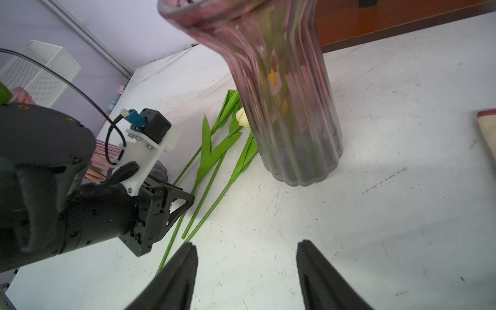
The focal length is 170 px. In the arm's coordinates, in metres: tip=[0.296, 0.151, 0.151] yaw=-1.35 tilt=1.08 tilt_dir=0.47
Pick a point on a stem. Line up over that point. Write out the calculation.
Stem: at (185, 234)
Going straight down, the gripper lands at: (294, 261)
Gap right in the image: about -0.165 m
Gap up in the image: about 0.035 m
Image right, in the arm's axes = (cos(yaw), sin(yaw)) = (cos(-1.35), sin(-1.35)) = (0.219, -0.976)
Image up, in the arm's axes = (-sin(yaw), cos(yaw)) = (0.976, 0.219)
Move = gap right * image right + gap up * image up = -0.165 * (0.219, -0.976) + 0.035 * (0.976, 0.219) = (-0.002, 0.169) m
Goal = tip + move = (0.296, 0.151) + (-0.002, 0.169) = (0.294, 0.320) m
Distance to move = sqrt((-0.002)^2 + 0.169^2) = 0.169 m
Lined up before the move (within 0.02 m)? 0.169 >= 0.02, so no
